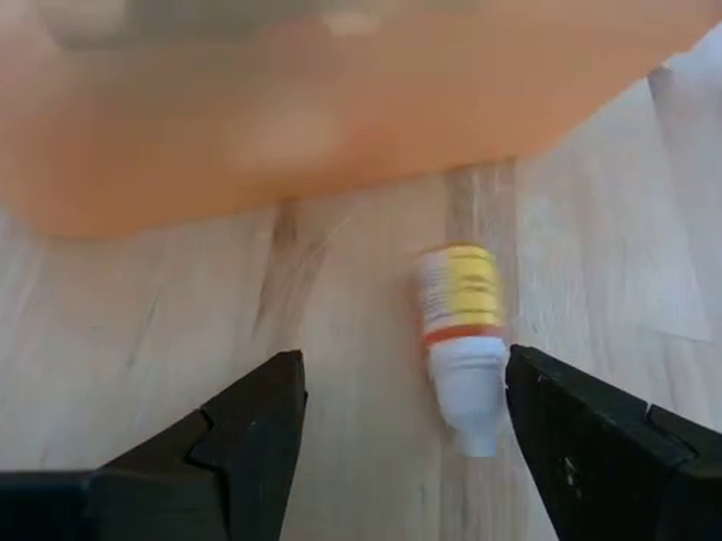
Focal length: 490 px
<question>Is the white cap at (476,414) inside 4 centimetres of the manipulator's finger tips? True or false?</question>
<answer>true</answer>
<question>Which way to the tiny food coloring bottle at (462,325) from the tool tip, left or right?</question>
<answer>right</answer>
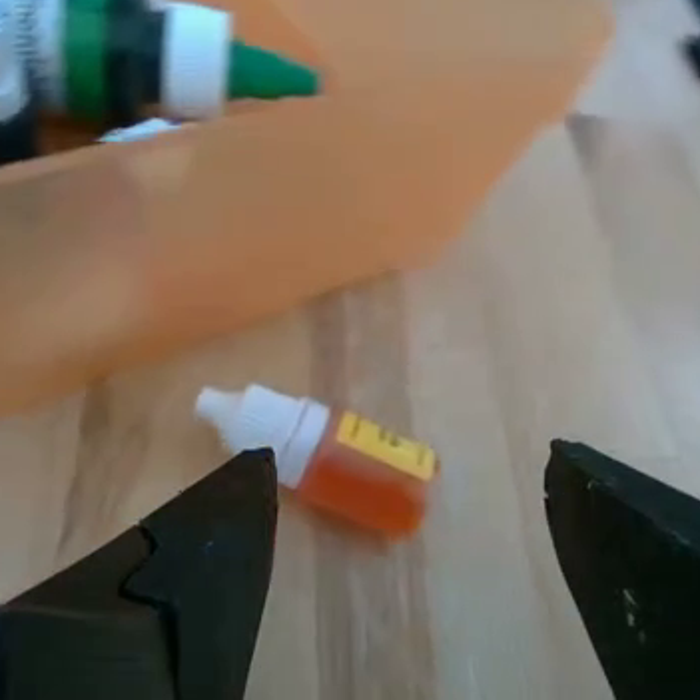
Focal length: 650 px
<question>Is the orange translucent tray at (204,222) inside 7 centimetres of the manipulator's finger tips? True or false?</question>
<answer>true</answer>
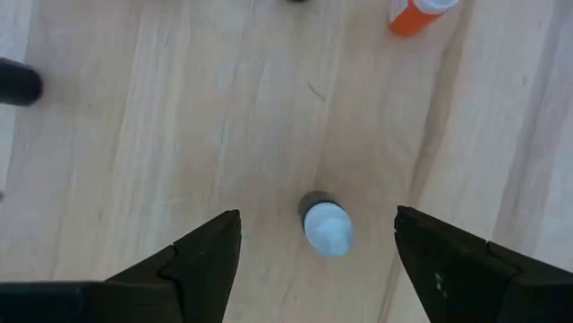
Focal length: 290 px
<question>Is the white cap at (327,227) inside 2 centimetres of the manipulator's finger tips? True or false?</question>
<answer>true</answer>
